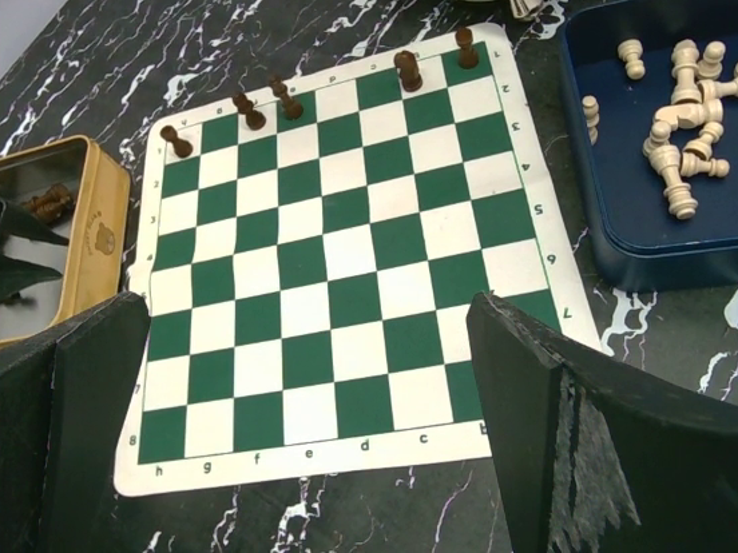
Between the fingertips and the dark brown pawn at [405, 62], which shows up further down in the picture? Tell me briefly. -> In the picture, the fingertips appear further down.
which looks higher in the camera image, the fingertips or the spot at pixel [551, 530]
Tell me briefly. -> The fingertips are higher in the camera image.
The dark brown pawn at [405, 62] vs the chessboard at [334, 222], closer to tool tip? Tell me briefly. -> The nearer one: the chessboard.
